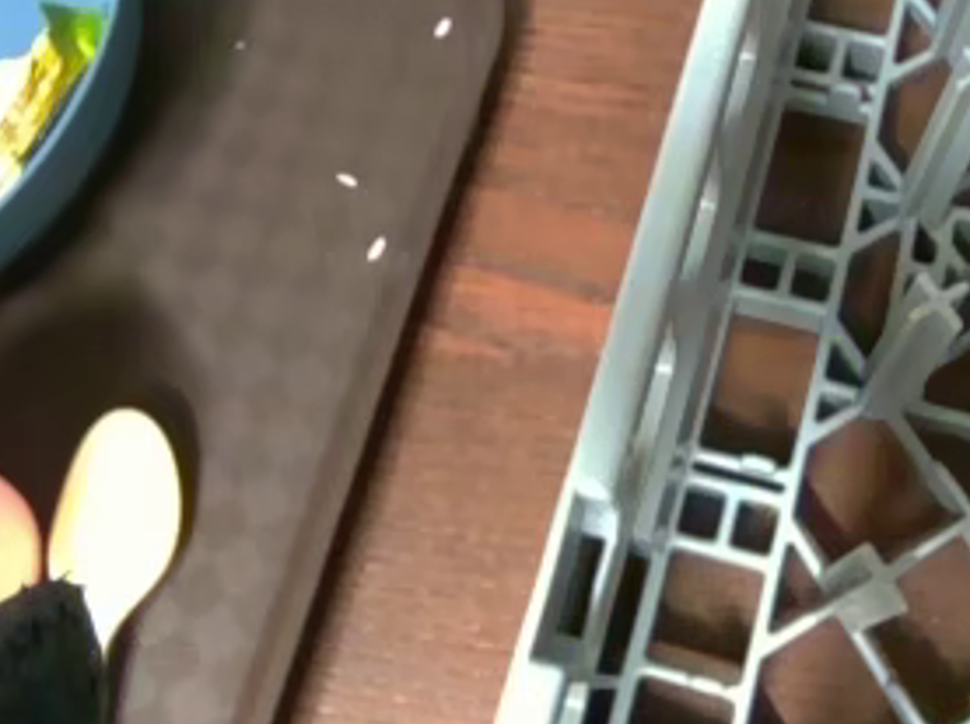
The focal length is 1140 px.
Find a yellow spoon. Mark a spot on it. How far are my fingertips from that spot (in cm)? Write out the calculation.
Where the fingertips would meet: at (634, 678), depth: about 9.5 cm
Yellow spoon: at (113, 533), depth: about 29.4 cm
Forward = object depth - fingertip depth = 29.4 - 9.5 = 19.9 cm
Right of the fingertips: about -13.6 cm
Down from the fingertips: about 3.6 cm
Total distance = sqrt(forward^2 + right^2 + down^2) = sqrt(19.9^2 + (-13.6)^2 + 3.6^2) = 24.4 cm
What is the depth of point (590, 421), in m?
0.207
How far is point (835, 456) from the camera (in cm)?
29.7
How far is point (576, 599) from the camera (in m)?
0.211
